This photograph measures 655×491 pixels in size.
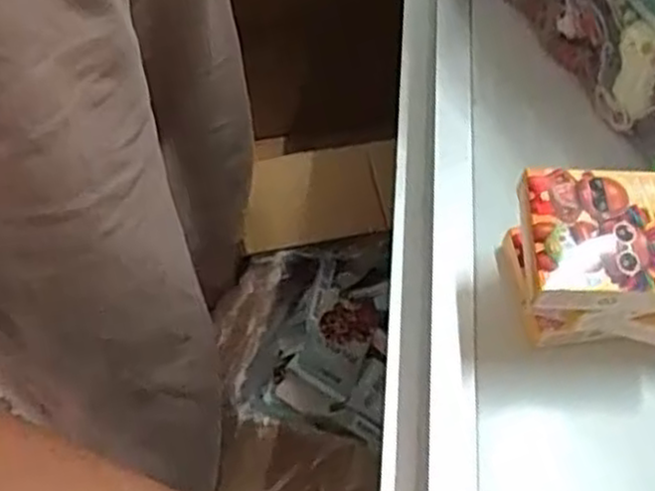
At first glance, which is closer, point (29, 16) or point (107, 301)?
point (29, 16)

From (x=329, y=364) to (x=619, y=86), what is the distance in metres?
0.485

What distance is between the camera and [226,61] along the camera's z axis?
0.643 m

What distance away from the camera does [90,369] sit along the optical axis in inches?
22.60

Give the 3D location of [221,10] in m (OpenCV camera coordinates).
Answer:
(-0.081, -0.179, 0.591)

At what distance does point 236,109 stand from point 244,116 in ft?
0.055

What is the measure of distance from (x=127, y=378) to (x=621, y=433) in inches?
14.28

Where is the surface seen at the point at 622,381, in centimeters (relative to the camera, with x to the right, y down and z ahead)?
(15.9, 7.3, 40.8)

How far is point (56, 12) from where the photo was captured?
391 millimetres

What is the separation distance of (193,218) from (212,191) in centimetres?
4.0

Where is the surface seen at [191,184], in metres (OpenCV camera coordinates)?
(-0.132, -0.059, 0.758)

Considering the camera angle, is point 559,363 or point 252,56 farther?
point 252,56

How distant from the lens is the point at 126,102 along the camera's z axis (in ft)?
1.491

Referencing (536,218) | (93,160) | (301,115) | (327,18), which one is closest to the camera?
(536,218)

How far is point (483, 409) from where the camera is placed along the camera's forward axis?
409 millimetres

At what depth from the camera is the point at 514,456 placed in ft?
1.332

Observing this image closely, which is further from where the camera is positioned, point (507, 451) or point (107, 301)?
point (107, 301)

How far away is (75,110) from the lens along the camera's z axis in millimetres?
423

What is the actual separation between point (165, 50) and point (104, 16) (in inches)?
6.98

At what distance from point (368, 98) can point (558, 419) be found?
0.903m

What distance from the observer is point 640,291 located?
0.337 meters

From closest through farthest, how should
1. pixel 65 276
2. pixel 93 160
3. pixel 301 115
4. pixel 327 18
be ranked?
pixel 93 160 → pixel 65 276 → pixel 327 18 → pixel 301 115

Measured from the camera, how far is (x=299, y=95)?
1.209m
